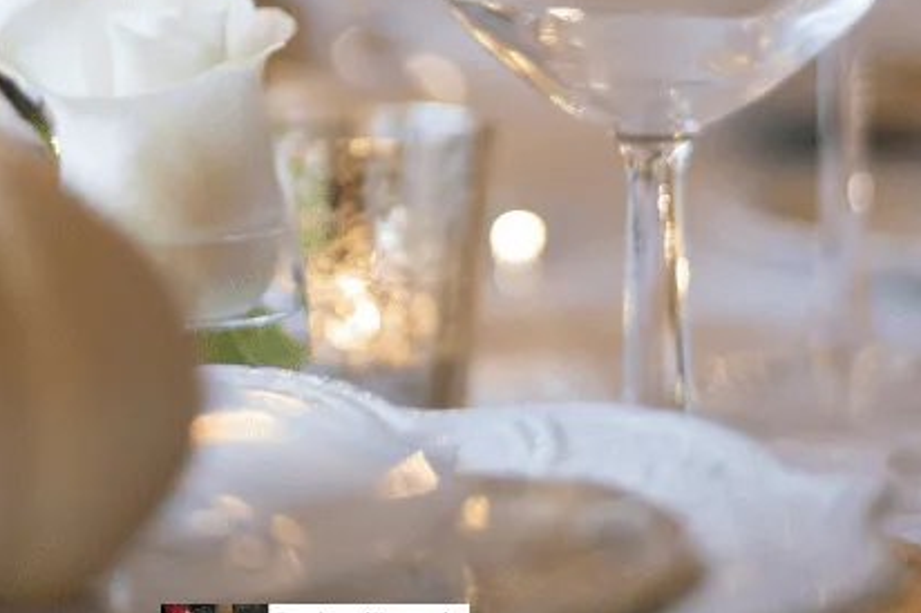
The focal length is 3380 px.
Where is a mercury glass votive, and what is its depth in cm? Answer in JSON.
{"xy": [392, 244], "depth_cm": 70.0}
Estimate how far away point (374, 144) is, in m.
0.70
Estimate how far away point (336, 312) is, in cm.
68.5
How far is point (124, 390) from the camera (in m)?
0.51
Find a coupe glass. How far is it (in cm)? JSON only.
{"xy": [653, 12], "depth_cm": 60.6}
